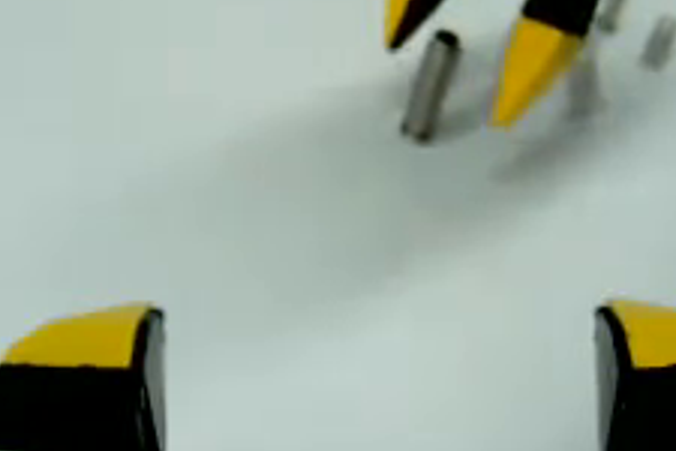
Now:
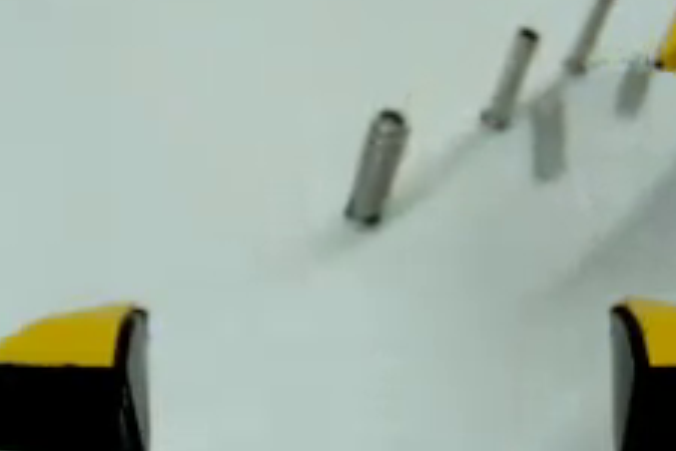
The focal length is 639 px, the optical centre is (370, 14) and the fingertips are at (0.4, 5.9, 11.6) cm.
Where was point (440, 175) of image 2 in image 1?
[483, 102]
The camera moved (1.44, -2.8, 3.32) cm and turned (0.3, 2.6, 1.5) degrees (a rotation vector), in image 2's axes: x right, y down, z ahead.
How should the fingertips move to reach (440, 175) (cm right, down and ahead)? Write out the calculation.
Match in image 1: (483, 102)
Lens distortion: small
With the camera's turn undone = (483, 102) rotated by (-0.3, -2.6, -1.5) degrees = (456, 102)
Disparity in y = 102 - 175 = -73 px
Pixels from centre = 102 - 14 = 88 px
Depth = (focal length * move down - pixels from centre * move ahead) / disparity = (639 * (-2.8) - 88 * 3.32) / (-73) = (-1789.2 - 292.16) / (-73) = -2081.36 / (-73) = 28.5 cm
Right of the camera ~ 3.2 cm
Down from the camera ~ 7.4 cm
From the fingertips = (right, down, depth) - fingertips = (3.2, 7.4, 28.5) - (0.4, 5.9, 11.6) = (2.8, 1.5, 16.9) cm
If I closed now, would that point be between the fingertips? no
